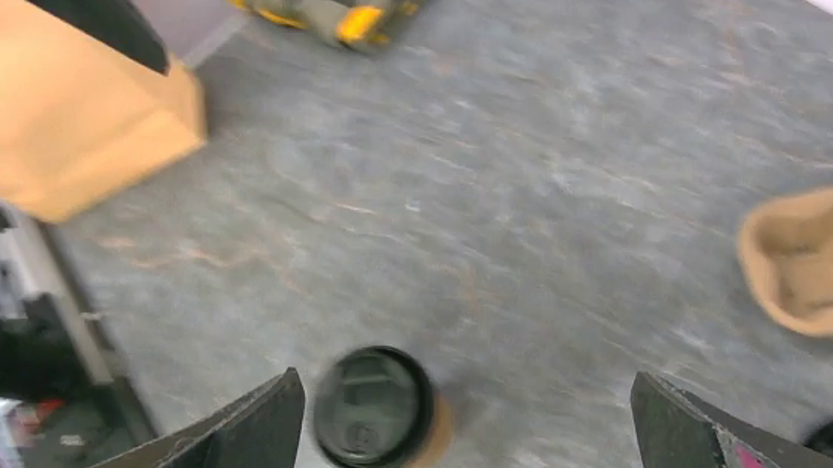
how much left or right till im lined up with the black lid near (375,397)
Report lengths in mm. Something like 62 mm to the left.
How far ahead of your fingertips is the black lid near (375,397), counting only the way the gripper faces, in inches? 4.9 in or so.
